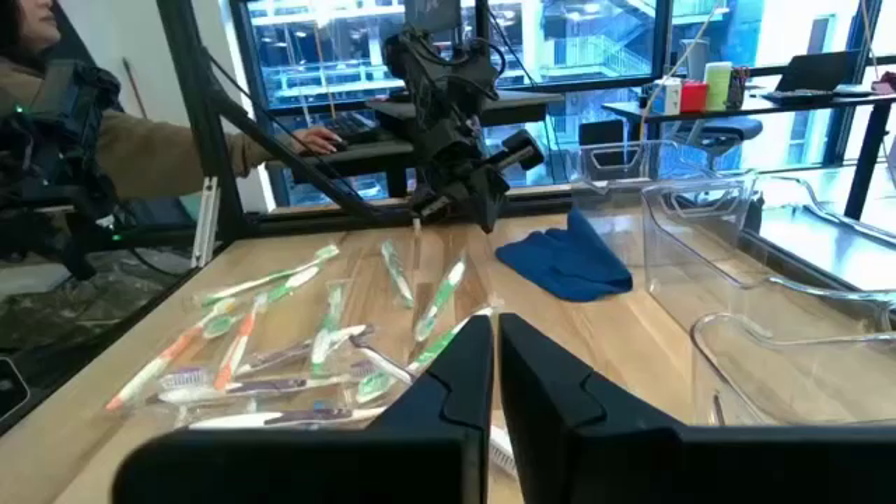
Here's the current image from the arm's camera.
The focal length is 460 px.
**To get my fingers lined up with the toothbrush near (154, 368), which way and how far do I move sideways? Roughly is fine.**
Left by 280 mm

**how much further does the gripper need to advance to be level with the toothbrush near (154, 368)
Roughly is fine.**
241 mm

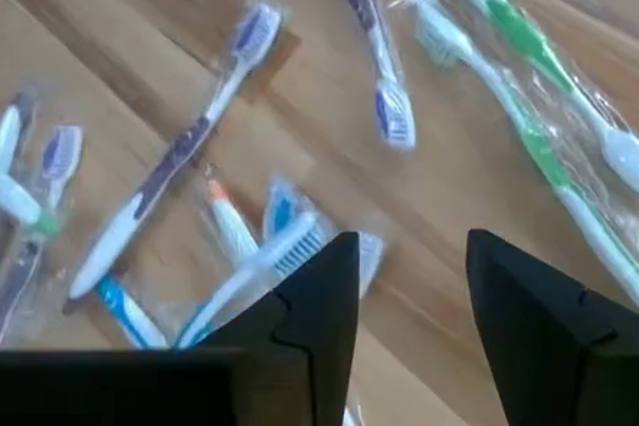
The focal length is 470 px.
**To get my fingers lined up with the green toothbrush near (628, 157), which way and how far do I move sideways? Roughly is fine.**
Right by 85 mm

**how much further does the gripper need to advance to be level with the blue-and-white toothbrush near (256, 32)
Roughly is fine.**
161 mm

